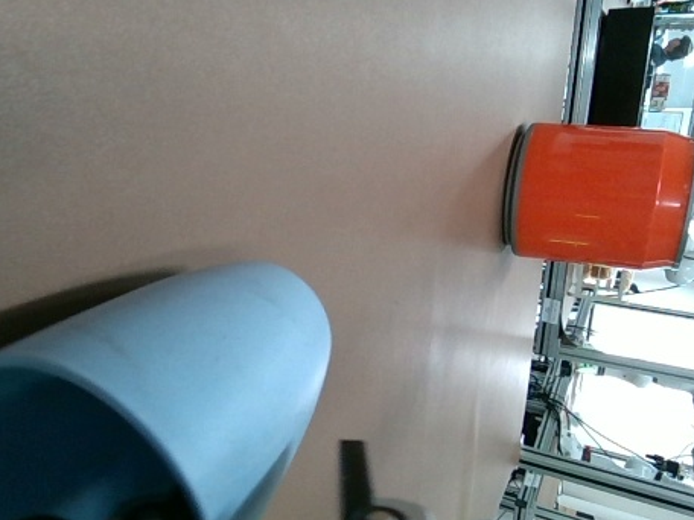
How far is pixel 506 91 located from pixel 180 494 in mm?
644

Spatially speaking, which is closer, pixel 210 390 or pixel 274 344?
pixel 210 390

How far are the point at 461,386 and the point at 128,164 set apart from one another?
580 mm

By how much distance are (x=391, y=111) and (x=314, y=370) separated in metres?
0.233

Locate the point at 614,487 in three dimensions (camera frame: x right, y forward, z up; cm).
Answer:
(58.9, 131.1, -50.3)

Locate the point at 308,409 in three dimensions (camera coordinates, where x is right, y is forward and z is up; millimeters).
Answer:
(-12, 180, -46)

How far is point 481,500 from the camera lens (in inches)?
38.00

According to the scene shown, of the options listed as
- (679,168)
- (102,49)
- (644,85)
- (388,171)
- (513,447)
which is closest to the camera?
(102,49)

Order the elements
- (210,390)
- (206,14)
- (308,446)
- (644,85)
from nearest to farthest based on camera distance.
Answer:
(210,390)
(206,14)
(308,446)
(644,85)

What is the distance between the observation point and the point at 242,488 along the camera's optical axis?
0.434 ft

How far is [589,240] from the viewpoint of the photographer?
730mm

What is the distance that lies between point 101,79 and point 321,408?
23.1 centimetres

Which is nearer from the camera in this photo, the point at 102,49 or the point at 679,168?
the point at 102,49

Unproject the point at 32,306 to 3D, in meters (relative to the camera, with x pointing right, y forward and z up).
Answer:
(-0.087, 0.158, -0.013)

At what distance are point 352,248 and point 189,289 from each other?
0.191 meters

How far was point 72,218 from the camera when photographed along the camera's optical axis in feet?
0.548

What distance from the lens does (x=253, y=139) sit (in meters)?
0.245

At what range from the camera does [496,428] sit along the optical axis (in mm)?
1010

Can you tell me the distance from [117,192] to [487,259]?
591 mm

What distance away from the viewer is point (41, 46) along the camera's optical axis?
0.151 meters

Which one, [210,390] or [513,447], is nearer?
[210,390]

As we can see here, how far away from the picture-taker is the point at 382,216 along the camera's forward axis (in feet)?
1.279

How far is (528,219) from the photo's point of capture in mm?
747
